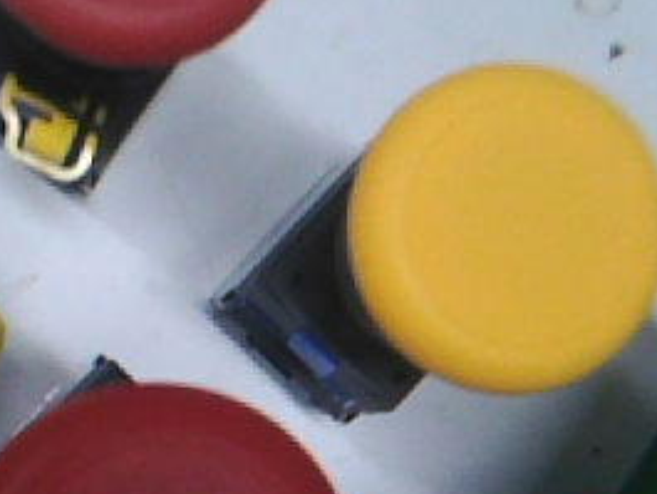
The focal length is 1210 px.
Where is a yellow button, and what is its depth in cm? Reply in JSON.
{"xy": [507, 199], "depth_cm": 14.0}
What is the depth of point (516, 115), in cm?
14.1
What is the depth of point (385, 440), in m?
0.216
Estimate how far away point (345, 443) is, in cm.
21.5
